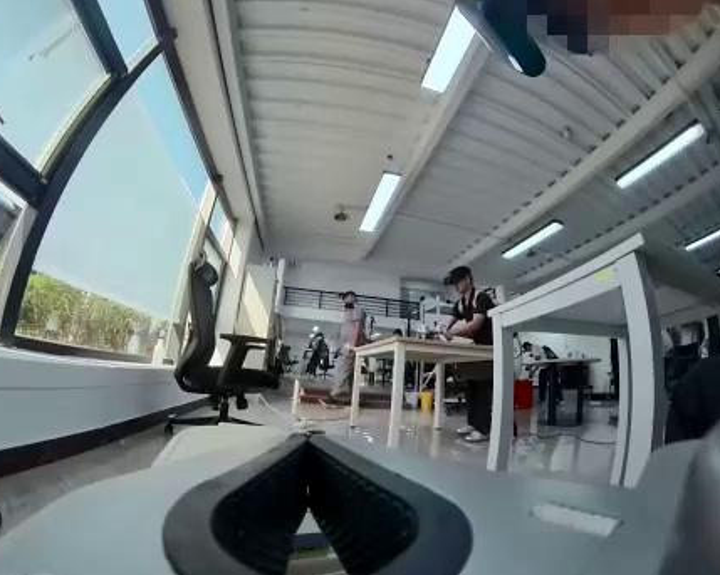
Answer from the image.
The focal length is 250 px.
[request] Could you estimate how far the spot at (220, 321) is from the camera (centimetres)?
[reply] around 283 cm
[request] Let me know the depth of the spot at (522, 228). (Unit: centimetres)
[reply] around 370 cm
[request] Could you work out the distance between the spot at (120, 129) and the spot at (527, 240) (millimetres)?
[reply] around 4555 mm
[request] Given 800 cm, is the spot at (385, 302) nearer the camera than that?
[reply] yes
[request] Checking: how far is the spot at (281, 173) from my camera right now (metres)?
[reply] around 2.97 m
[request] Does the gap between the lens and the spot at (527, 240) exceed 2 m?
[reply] yes
